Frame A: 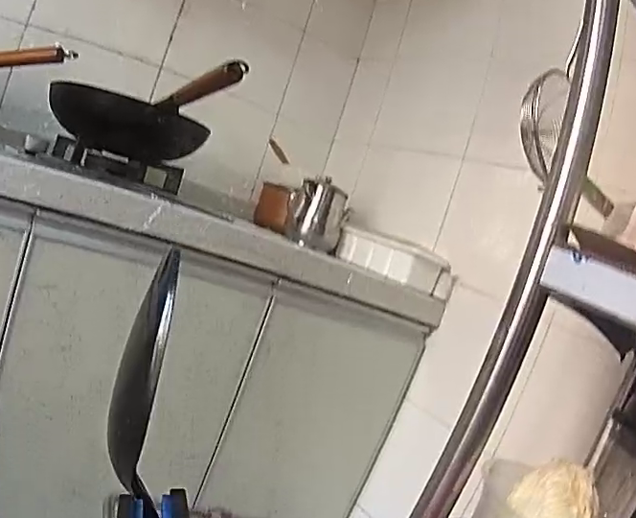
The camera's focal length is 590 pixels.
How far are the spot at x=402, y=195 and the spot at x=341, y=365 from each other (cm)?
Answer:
47.3 cm
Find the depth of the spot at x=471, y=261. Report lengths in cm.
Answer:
115.0 cm
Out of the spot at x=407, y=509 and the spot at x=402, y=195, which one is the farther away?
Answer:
the spot at x=402, y=195
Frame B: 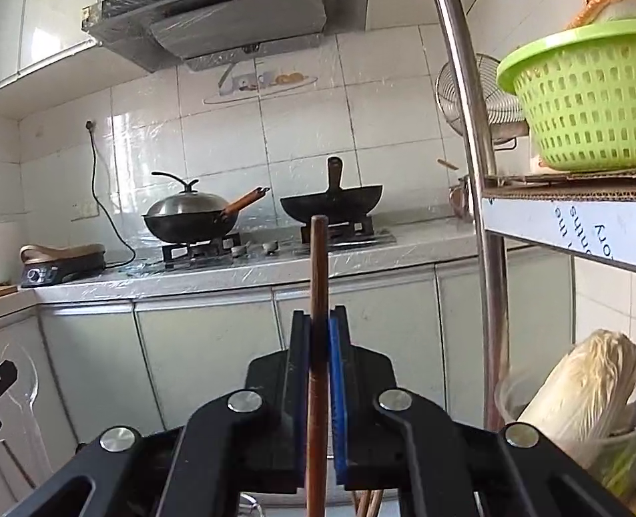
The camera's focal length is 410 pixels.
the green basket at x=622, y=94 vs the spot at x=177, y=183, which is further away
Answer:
the spot at x=177, y=183
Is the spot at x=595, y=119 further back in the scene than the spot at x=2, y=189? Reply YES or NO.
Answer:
NO
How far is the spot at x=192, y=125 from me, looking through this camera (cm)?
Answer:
151.5 cm
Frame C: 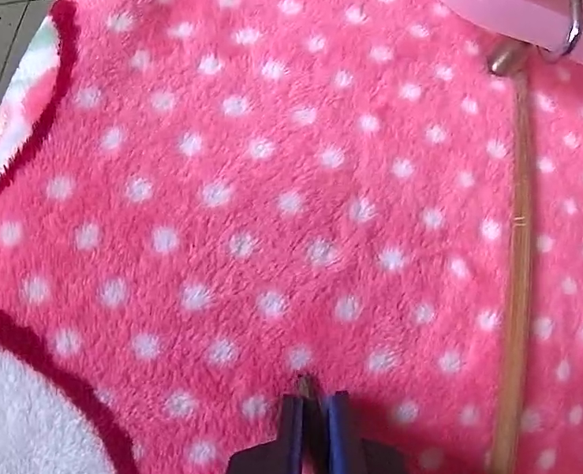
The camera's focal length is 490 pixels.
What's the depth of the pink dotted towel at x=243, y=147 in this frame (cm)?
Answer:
13.4 cm
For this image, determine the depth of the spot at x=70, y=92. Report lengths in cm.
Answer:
12.8 cm
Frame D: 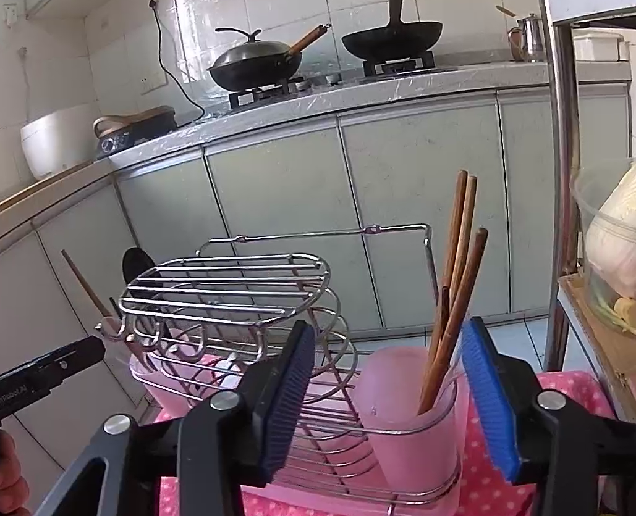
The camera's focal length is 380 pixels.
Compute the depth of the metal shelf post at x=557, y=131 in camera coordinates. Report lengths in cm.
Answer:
38.8 cm
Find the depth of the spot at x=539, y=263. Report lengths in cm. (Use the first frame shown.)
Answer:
55.6 cm
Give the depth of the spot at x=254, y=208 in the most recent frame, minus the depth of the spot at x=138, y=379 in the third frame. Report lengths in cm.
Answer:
94.1 cm
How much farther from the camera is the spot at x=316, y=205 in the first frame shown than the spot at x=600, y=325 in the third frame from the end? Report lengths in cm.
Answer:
43.5 cm
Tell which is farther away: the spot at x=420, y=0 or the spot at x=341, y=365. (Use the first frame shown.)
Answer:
the spot at x=420, y=0
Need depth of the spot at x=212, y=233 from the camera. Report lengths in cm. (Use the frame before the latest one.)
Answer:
12.7 cm
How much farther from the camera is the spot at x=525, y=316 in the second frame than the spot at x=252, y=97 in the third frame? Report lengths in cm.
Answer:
81.4 cm
